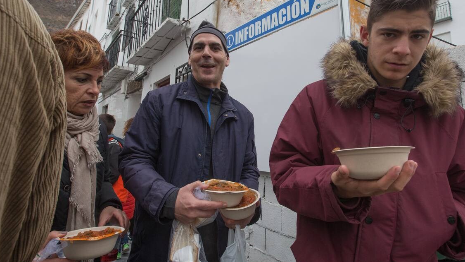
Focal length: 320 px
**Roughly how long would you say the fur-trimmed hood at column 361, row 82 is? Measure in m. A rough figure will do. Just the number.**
0.43

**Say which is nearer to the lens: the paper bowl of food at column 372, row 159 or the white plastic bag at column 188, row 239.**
paper bowl of food

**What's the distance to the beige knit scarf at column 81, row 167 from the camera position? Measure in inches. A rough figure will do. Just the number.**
45

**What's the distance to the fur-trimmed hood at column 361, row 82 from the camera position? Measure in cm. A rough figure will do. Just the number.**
96

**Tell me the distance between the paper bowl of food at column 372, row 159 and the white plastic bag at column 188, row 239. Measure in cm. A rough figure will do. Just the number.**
65

